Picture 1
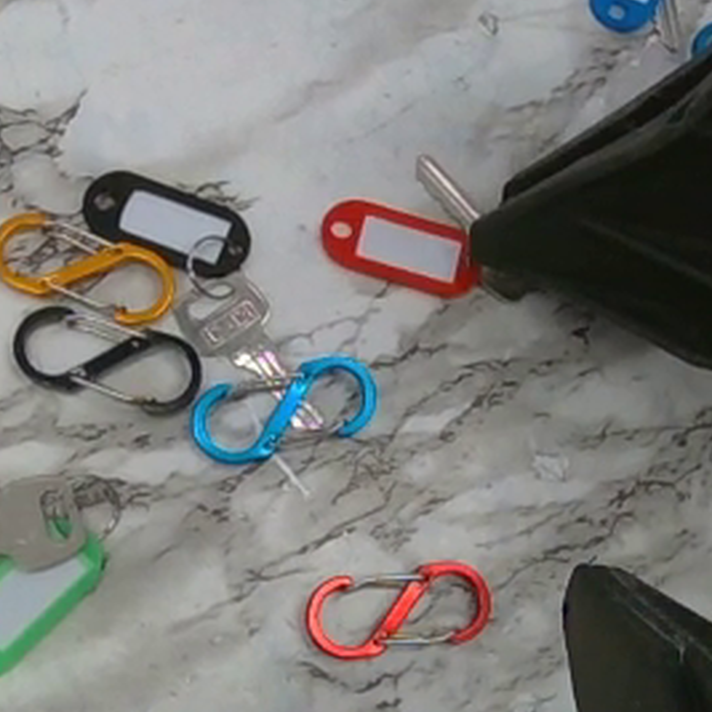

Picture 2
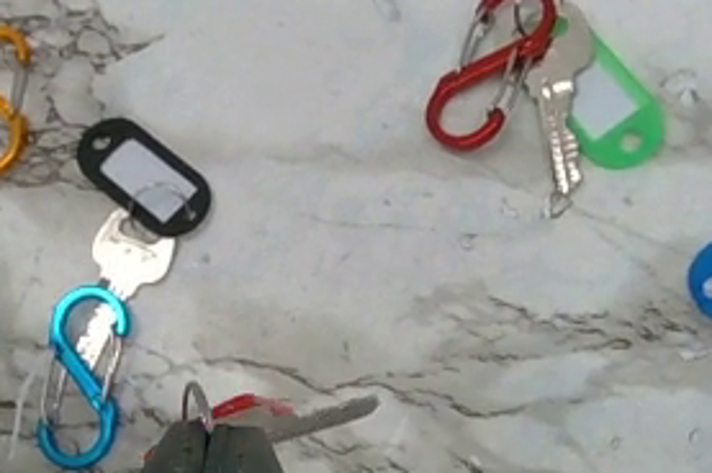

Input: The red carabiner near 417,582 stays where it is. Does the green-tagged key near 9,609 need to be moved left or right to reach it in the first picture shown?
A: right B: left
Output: A
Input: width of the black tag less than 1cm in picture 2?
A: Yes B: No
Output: B
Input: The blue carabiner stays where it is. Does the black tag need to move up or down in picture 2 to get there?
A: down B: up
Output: A
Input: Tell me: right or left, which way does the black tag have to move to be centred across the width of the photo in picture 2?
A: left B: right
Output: B
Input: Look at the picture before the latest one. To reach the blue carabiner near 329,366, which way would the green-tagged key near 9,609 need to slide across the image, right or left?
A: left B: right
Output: B
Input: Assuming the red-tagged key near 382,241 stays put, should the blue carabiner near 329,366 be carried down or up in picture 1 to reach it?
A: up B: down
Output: A
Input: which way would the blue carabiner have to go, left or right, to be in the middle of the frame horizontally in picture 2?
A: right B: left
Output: A
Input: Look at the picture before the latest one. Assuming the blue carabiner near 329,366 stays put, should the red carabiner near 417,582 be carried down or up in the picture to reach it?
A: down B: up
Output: B
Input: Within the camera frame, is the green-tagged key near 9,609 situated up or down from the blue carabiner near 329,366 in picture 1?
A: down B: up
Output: A
